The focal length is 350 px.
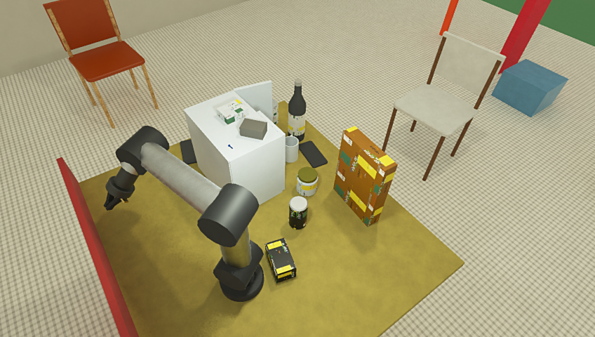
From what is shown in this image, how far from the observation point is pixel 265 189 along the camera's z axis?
4.350 feet

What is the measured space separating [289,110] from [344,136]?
0.378 m

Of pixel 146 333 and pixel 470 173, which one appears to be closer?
pixel 146 333

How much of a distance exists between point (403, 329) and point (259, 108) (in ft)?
4.456

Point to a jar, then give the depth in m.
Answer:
[306,181], 1.331 m

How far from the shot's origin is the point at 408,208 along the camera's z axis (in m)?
2.387

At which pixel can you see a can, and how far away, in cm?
[298,212], 120.9 cm

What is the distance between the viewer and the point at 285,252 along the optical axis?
1.158 meters

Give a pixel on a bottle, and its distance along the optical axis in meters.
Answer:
(297,112), 1.486 meters

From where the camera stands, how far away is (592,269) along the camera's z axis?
83.42 inches

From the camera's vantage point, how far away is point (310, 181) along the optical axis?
4.373 ft

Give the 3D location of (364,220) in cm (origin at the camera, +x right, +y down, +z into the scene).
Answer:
(24.9, 19.4, 130.9)

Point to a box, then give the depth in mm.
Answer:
(280, 260), 1138 mm

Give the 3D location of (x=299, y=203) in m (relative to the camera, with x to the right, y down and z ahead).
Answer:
(0.009, 0.123, 1.221)

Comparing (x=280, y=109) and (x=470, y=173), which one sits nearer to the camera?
(x=280, y=109)

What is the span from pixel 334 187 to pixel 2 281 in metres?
1.945

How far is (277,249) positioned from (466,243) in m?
1.553

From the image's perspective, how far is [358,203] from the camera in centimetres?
130.0

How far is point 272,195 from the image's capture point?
1.381 meters

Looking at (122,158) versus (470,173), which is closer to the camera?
(122,158)

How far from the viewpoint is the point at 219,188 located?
36.05 inches
